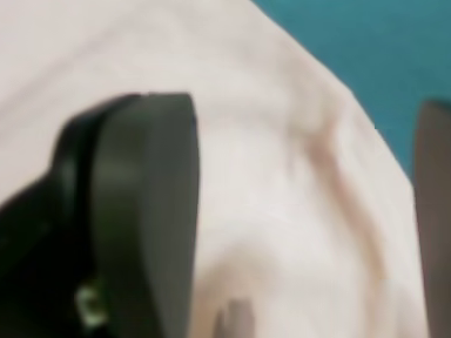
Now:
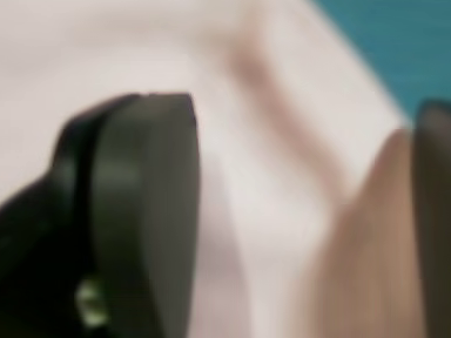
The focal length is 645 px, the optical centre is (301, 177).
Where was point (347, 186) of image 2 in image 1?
[378, 242]
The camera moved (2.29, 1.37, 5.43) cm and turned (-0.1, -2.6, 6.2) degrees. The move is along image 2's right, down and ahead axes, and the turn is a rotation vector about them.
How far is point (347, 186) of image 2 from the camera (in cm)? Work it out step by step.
Match in image 1: (378, 242)
Lens distortion: small
Without the rotation = (378, 242) rotated by (0.1, 2.6, -6.2) degrees = (414, 231)
Shift in x = 414 - 347 = 67 px
Pixels from centre = 414 - 301 = 113 px
Depth = (focal length * move right - pixels from centre * move ahead) / shift = (645 * 2.29 - 113 * 5.43) / 67 = (1477.05 - 613.59) / 67 = 863.46 / 67 = 12.9 cm
